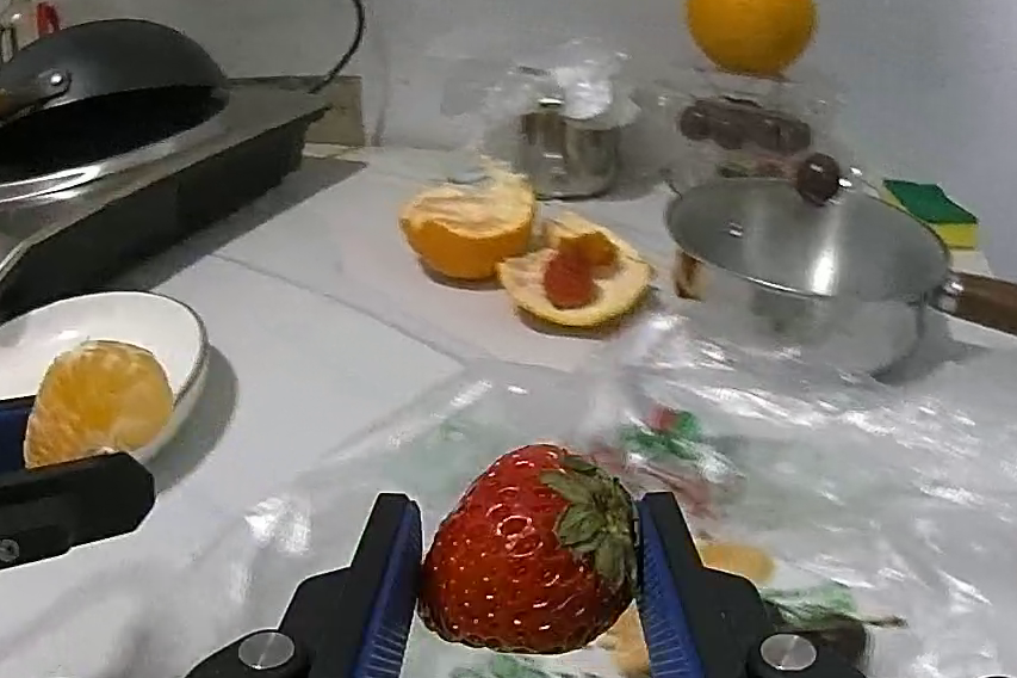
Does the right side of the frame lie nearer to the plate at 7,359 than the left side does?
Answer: No.
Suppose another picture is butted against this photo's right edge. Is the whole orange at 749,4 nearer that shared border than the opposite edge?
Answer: Yes.
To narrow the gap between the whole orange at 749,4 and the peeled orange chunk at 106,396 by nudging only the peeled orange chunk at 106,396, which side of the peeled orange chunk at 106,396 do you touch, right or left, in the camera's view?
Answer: Left.
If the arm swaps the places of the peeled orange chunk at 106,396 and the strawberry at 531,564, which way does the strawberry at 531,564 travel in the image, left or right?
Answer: Left.
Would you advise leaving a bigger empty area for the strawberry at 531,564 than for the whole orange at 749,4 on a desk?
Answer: No.
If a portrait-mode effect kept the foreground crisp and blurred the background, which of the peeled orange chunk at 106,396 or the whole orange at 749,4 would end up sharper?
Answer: The peeled orange chunk.
